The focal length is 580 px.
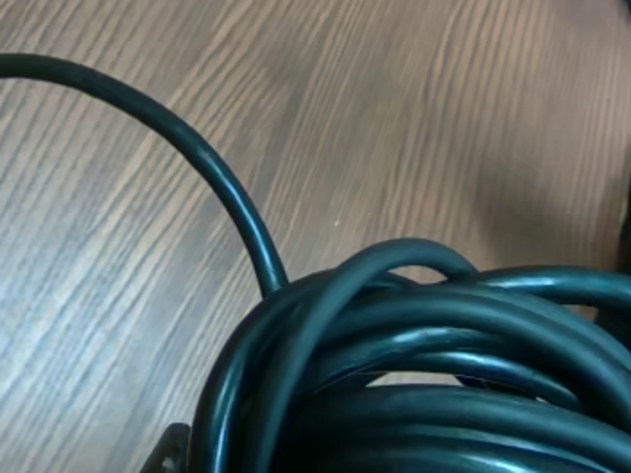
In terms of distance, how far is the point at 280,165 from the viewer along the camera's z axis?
0.406 m

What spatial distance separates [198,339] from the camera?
13.66 inches

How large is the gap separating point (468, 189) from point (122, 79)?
26.7 centimetres

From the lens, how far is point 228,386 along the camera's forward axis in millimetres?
79

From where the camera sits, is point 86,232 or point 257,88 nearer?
point 86,232

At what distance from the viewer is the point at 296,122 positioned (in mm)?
423

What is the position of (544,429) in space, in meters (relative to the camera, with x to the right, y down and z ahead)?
(0.027, 0.023, 0.071)

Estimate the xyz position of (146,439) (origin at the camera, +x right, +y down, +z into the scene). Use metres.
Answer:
(-0.096, 0.115, 0.319)

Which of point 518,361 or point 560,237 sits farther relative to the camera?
point 560,237

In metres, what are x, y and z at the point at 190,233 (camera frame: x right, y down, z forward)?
(-0.080, -0.002, 0.367)

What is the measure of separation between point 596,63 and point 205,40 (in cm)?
36.6

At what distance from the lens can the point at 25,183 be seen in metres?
0.336

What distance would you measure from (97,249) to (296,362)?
0.968 feet

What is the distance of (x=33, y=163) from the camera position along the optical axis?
342 mm

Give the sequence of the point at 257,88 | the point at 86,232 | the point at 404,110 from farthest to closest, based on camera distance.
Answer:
the point at 404,110 > the point at 257,88 > the point at 86,232

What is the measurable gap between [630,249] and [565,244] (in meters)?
0.050

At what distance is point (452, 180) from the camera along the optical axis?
1.504ft

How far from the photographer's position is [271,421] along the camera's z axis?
0.073 m

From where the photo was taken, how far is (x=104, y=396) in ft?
1.042

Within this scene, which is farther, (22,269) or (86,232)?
(86,232)

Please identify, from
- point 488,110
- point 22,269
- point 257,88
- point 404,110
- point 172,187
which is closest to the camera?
point 22,269

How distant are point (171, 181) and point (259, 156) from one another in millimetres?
65
